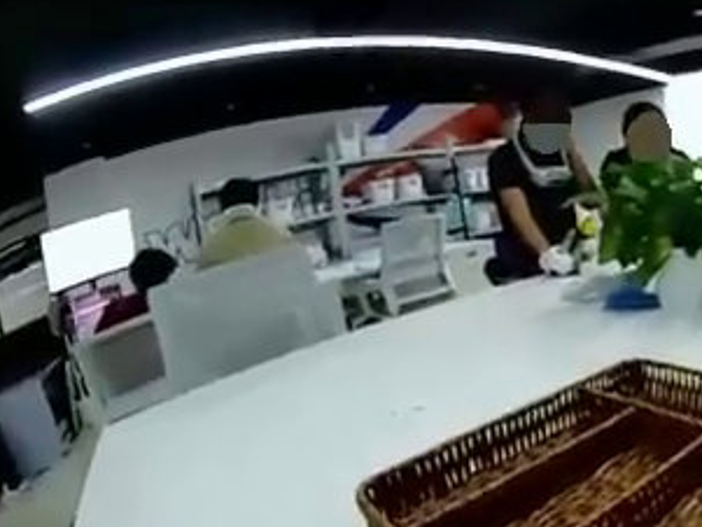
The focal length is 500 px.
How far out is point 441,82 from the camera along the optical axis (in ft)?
15.705

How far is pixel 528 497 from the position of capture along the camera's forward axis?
322 millimetres

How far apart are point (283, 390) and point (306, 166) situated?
380.6cm

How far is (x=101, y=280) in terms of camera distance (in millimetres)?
2780

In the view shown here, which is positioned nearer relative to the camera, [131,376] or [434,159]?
[131,376]

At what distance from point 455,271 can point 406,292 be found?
0.322 m

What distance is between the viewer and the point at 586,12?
3.515 meters

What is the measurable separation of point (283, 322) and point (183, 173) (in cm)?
346.9

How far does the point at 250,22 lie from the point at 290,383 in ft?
10.112

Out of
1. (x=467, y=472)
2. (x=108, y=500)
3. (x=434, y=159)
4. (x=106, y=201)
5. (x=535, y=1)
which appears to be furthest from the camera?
(x=434, y=159)

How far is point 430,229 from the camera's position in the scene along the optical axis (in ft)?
9.191

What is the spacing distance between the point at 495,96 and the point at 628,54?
1.467 m

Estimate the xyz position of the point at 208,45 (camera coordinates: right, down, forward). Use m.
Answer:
(-1.136, -1.621, 3.294)

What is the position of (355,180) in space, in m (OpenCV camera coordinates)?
(0.015, -0.764, 4.559)

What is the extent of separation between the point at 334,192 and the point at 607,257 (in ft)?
12.234

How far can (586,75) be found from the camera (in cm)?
474.6

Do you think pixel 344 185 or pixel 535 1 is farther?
pixel 344 185

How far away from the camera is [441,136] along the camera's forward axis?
4.831 meters

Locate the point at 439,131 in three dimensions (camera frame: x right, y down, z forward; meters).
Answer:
(0.810, -1.345, 4.833)

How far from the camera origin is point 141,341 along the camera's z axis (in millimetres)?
1798

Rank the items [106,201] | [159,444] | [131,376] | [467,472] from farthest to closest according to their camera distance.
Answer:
[106,201] > [131,376] > [159,444] > [467,472]

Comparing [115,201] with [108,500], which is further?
[115,201]

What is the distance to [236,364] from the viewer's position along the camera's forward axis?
119.3cm
